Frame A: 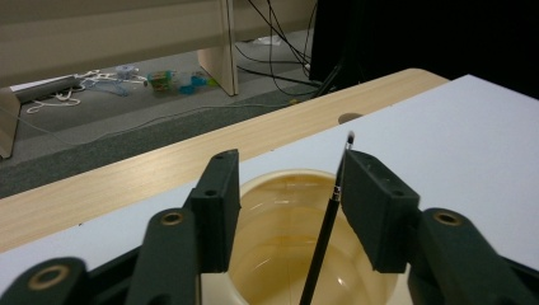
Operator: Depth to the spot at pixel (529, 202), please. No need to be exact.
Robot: 0.3 m.
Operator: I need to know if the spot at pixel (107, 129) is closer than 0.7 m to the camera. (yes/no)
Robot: No.
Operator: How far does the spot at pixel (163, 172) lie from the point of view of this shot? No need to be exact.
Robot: 0.3 m.
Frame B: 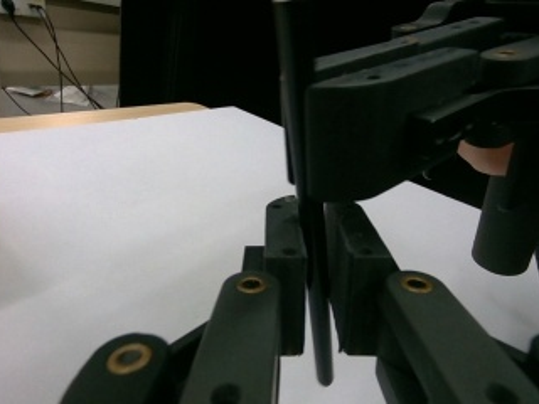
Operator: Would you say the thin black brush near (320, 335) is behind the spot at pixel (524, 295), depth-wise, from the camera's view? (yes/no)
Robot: No.
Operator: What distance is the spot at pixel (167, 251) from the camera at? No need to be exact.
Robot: 0.3 m.
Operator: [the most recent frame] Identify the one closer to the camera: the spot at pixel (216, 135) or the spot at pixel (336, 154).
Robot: The spot at pixel (336, 154).
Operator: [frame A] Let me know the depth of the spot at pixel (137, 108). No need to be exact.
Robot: 1.7 m.
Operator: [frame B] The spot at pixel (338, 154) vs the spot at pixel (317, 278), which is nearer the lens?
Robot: The spot at pixel (338, 154).
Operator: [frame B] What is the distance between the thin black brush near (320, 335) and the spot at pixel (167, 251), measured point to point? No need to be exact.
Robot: 0.2 m.
